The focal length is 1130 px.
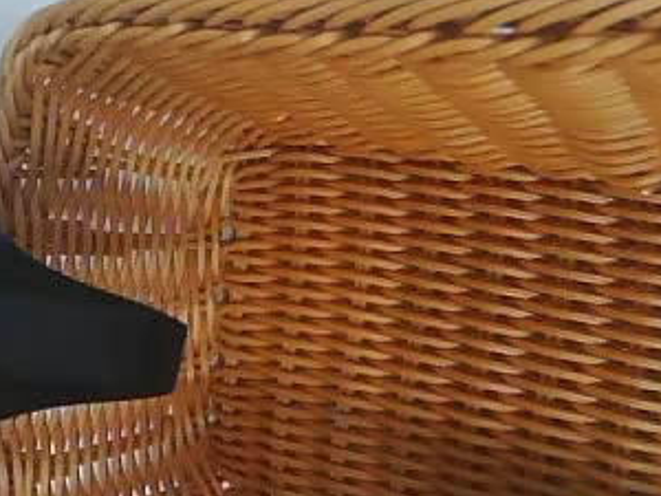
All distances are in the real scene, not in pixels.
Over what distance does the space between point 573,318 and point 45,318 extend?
13.7 cm

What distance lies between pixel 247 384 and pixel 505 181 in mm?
109

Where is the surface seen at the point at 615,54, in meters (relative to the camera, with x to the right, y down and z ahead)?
(0.054, -0.037, 0.217)

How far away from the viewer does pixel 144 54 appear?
0.294 m

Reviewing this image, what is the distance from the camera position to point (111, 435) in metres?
0.344

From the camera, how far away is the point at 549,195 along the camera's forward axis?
1.000 feet

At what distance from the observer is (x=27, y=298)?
25.4 centimetres

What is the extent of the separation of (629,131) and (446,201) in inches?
2.89

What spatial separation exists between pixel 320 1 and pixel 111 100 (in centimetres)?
8.7

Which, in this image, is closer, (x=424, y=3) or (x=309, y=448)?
(x=424, y=3)

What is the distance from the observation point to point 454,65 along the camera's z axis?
242 millimetres

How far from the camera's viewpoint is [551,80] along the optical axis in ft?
0.777

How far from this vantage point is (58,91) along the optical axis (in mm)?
309

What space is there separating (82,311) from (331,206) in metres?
0.102

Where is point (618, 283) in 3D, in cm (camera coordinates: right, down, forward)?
(7.5, 1.0, 29.4)

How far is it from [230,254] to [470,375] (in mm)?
91

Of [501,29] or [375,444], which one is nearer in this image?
[501,29]

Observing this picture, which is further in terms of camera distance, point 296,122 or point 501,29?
point 296,122

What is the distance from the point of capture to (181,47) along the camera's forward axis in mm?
279

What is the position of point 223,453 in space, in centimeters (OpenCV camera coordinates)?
(-3.5, 6.8, 36.5)

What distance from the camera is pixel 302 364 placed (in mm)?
347
